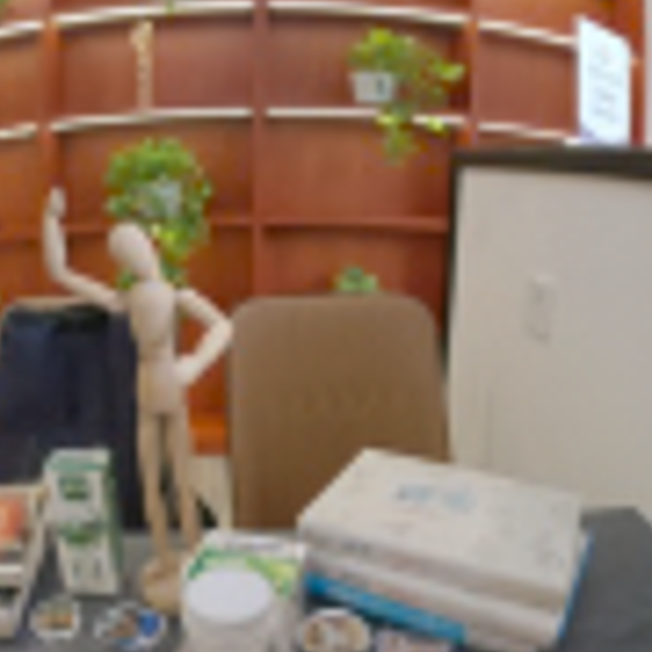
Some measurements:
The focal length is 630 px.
Tell me which of point (47, 155) and point (510, 568) sits nearer to the lens. point (510, 568)
What's the spatial distance between point (47, 155) and point (220, 597) (cm)? Roughly is fine. Write numbers in words. two hundred twenty-five centimetres
I need to know which is nearer the camera, point (25, 3) or point (220, 597). point (220, 597)
